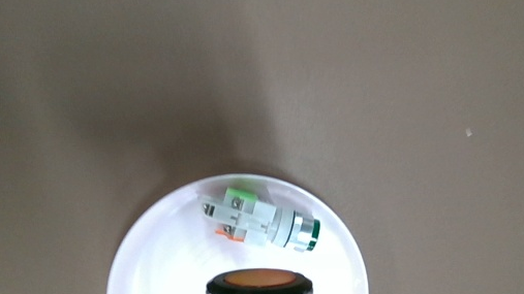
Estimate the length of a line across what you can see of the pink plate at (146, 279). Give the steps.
Physical span ~ 17.8 cm
Edges: (111, 271), (363, 261)
Span in pixels = sqrt((363 - 111)**2 + (271 - 261)**2) = 252 px
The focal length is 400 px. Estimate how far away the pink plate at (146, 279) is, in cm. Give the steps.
Depth = focal length * physical span / span in pixels = 400 * 17.8 / 252 = 28.3 cm
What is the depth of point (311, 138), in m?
0.29
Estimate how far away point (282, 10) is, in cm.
28.0
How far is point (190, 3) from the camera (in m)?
0.27
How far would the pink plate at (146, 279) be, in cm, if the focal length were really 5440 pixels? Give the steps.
Depth = focal length * physical span / span in pixels = 5440 * 17.8 / 252 = 384.3 cm
